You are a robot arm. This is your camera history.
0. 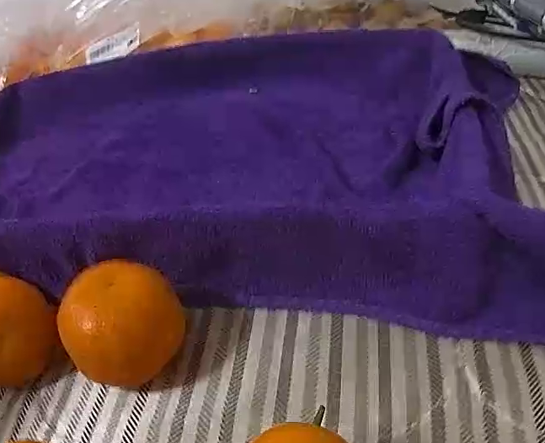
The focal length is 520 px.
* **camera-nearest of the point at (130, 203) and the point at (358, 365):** point at (358, 365)
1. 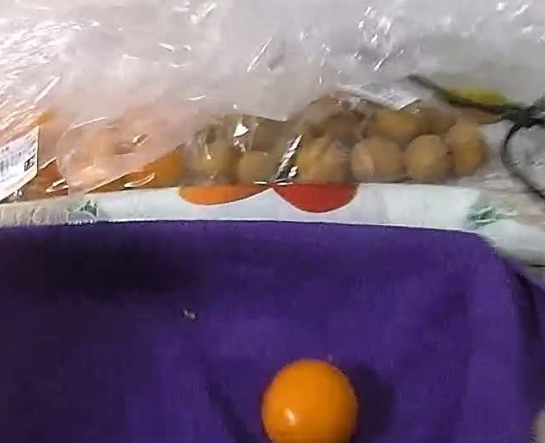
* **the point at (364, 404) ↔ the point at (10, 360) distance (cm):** 16.1
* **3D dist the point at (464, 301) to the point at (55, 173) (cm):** 22.4
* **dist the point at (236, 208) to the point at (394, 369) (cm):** 9.3
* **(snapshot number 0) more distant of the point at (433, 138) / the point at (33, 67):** point at (33, 67)
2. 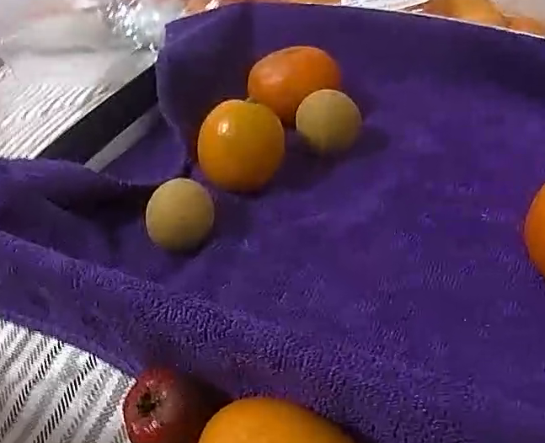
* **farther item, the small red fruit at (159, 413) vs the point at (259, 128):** point at (259, 128)
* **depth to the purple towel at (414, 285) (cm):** 15.2
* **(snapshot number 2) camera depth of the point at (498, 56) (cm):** 22.8
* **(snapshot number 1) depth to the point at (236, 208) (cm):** 21.9
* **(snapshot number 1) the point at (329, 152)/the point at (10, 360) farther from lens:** point at (329, 152)
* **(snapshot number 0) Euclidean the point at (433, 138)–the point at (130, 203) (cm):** 14.5
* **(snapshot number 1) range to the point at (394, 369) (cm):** 17.8
